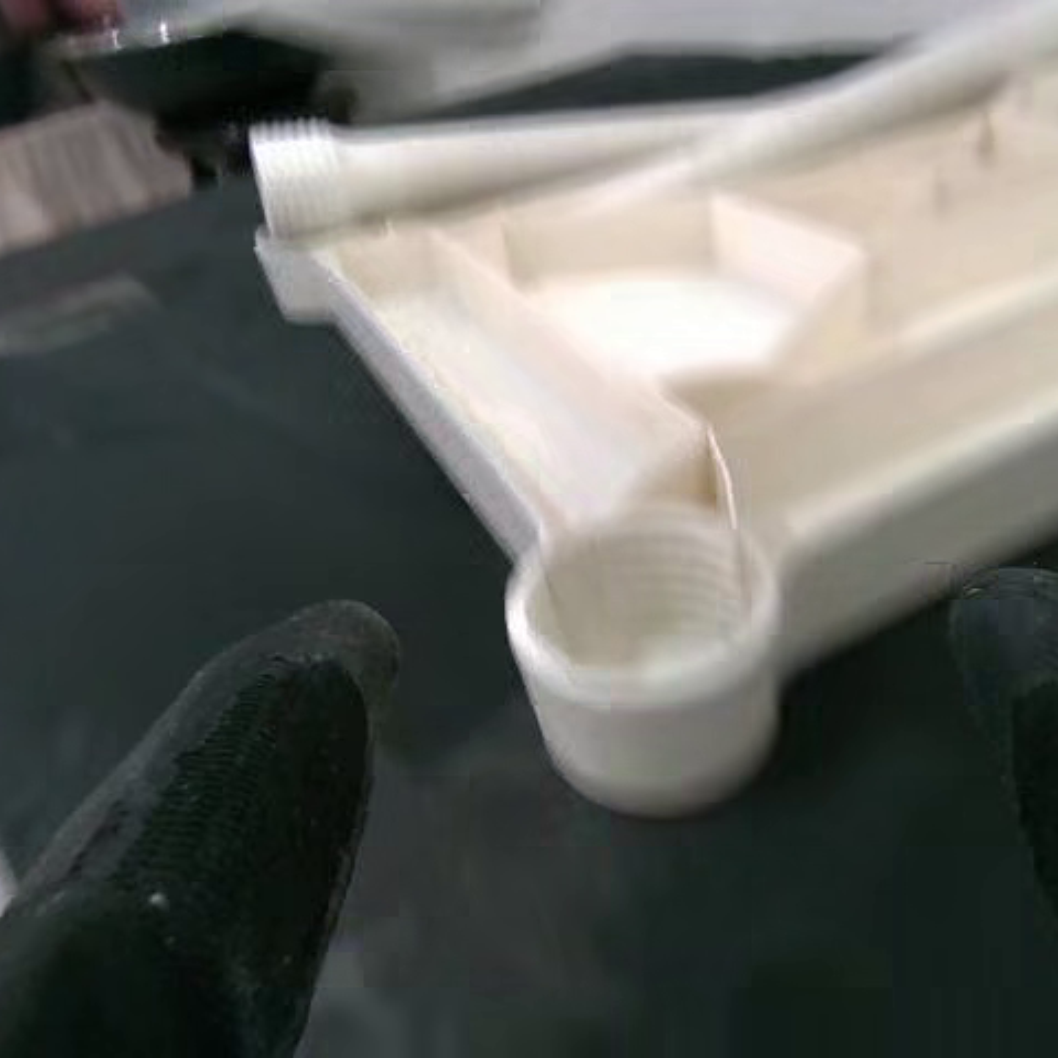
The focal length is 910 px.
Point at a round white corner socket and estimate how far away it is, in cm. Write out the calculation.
Location: (642, 616)
Edges: (613, 521), (710, 804)
Size in the image = √((710 − 613)² + (804 − 521)²) = 299 px
Physical size ≈ 6.3 cm
Distance from the camera = focal length × physical size / size in the image = 910 × 6.3 / 299 = 19.2 cm
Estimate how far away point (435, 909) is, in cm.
18.4
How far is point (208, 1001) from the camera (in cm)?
6.1
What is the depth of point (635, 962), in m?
0.17
